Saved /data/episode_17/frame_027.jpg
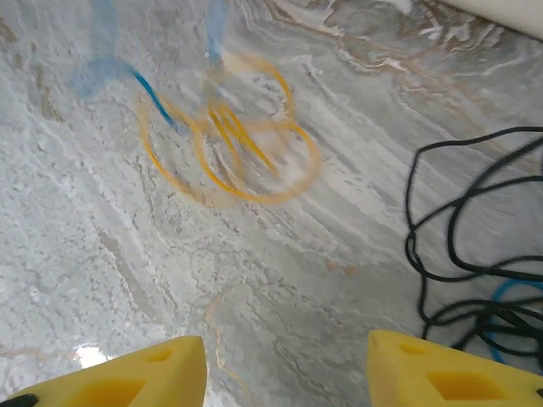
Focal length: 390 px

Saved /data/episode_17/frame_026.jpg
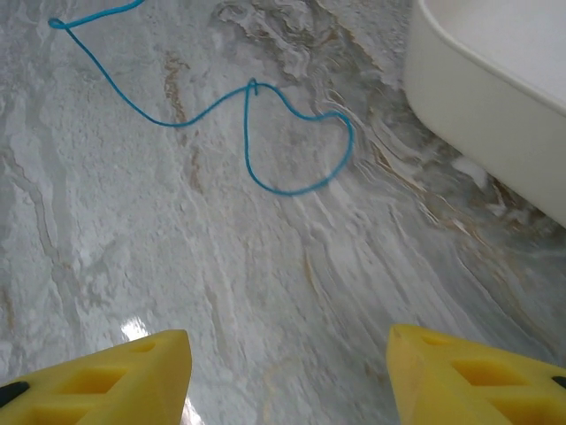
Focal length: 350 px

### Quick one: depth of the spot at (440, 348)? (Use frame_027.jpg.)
The spot at (440, 348) sits 78 mm from the camera.

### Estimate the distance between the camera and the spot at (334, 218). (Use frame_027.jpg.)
The spot at (334, 218) has a depth from the camera of 155 mm.

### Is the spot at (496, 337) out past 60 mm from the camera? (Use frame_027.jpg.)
yes

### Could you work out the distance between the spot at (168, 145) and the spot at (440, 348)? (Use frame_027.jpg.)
The 3D distance between the spot at (168, 145) and the spot at (440, 348) comes to 134 mm.

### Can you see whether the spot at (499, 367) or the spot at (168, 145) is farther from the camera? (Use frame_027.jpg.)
For the spot at (499, 367) versus the spot at (168, 145), the deeper object is the spot at (168, 145).

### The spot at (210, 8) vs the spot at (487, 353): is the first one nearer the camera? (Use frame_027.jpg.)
no

